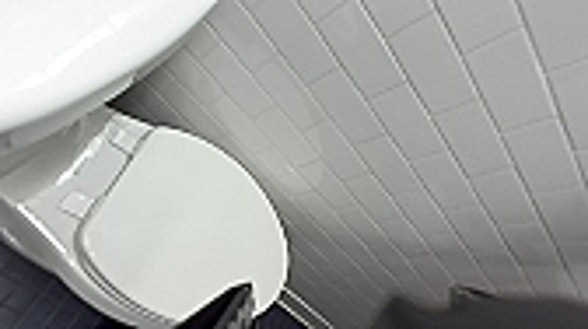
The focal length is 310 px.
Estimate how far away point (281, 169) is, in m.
0.705
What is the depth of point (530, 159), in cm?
47.4
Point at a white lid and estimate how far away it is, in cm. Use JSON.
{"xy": [183, 236], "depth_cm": 61.6}
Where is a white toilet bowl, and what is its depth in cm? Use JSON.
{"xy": [138, 215], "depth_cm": 56.6}
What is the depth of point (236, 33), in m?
0.512
